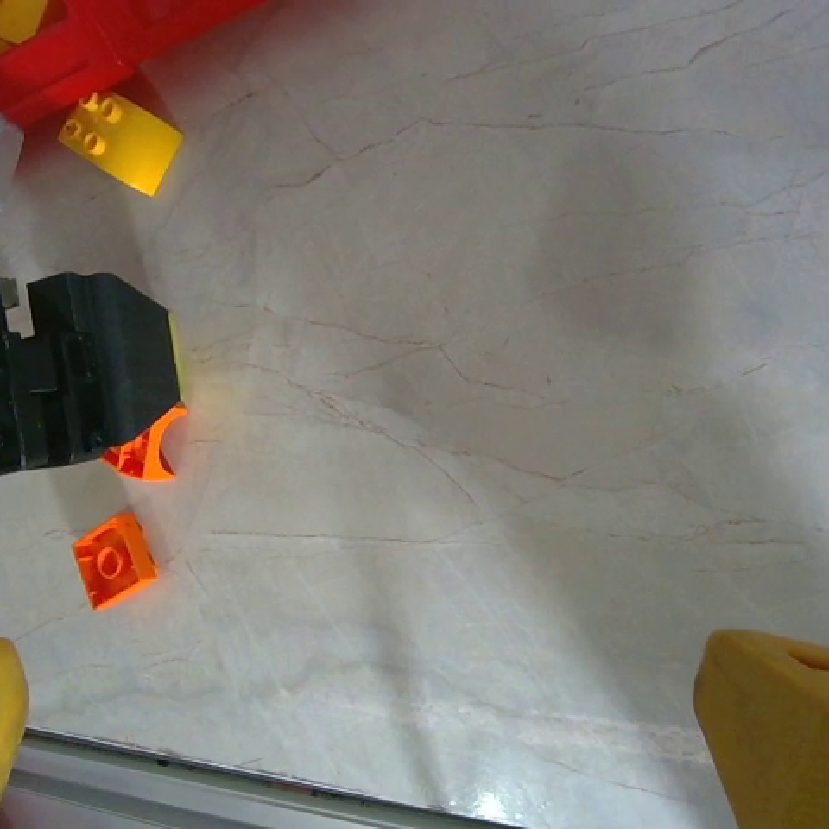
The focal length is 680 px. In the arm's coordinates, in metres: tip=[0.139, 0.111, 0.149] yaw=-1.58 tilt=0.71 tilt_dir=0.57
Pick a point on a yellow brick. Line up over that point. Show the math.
Yellow brick: pixel (120, 139)
Going straight down, the gripper lands at: (545, 568)
Gap right in the picture ≈ -0.170 m
Gap up in the picture ≈ 0.182 m
Picture right, in the arm's axes = (cos(yaw), sin(yaw)) = (cos(-1.58), sin(-1.58)) = (-0.009, -1.000)
Picture up, in the arm's axes = (-sin(yaw), cos(yaw)) = (1.000, -0.009)
Move = gap right * picture right + gap up * picture up = -0.170 * (-0.009, -1.000) + 0.182 * (1.000, -0.009) = (0.184, 0.168) m
Target = tip + move = (0.139, 0.111) + (0.184, 0.168) = (0.323, 0.279) m
Length of the move = sqrt(0.184^2 + 0.168^2) = 0.249 m
Already lined up (within 0.02 m)? 0.249 >= 0.02, so no
